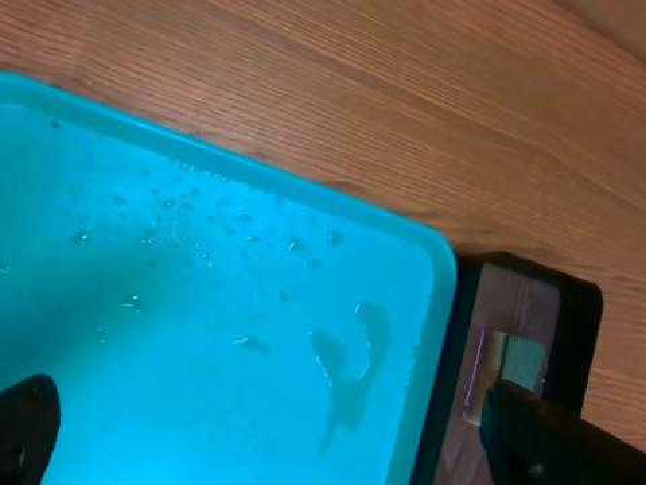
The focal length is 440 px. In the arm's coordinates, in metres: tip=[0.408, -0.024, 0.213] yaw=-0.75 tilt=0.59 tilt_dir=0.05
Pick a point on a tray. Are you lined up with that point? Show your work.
Tray: at (100, 255)
Spot straight below the gripper: (133, 280)
Offset right in the image ≈ -0.021 m
Offset up in the image ≈ 0.018 m
Image right, in the arm's axes = (cos(yaw), sin(yaw)) = (cos(-0.75), sin(-0.75)) = (0.732, -0.682)
Image up, in the arm's axes = (-sin(yaw), cos(yaw)) = (0.682, 0.732)
Move = offset right * image right + offset up * image up = -0.021 * (0.732, -0.682) + 0.018 * (0.682, 0.732) = (-0.003, 0.027) m
Target = tip + move = (0.408, -0.024) + (-0.003, 0.027) = (0.405, 0.003) m
Distance to move = sqrt((-0.003)^2 + 0.027^2) = 0.027 m
Lined up (within 0.02 m)? 0.027 >= 0.02, so no
